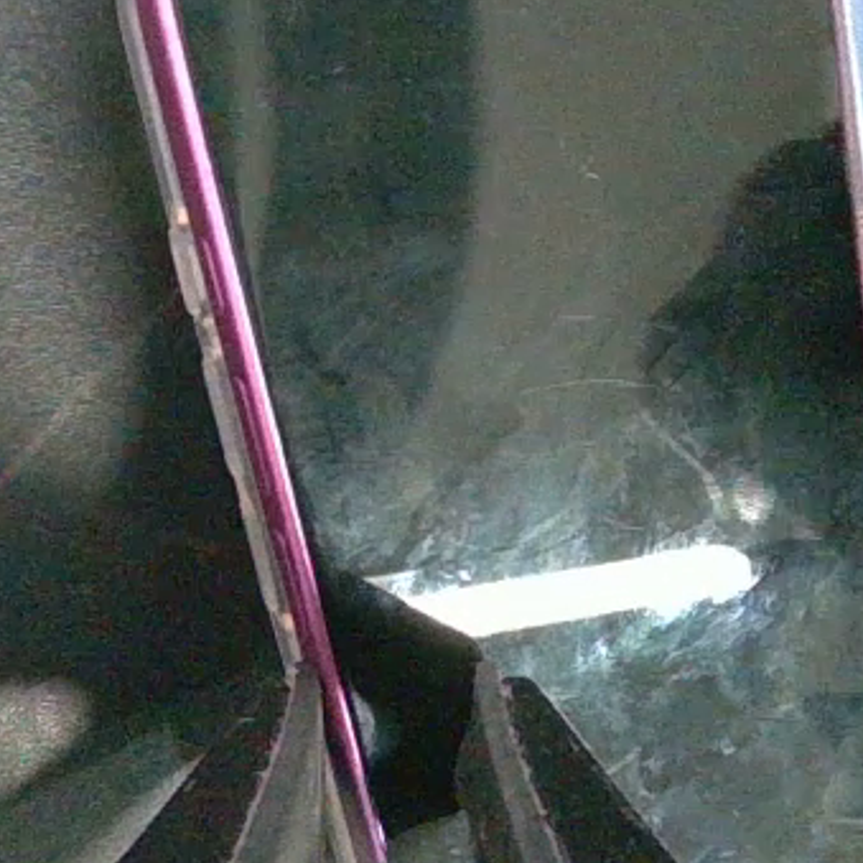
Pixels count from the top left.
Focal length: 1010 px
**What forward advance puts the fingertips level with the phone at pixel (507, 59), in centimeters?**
2.3 cm along the approach axis.

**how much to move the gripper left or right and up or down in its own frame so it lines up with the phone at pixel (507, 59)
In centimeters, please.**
The gripper should go 1.0 cm right and 5.8 cm up.

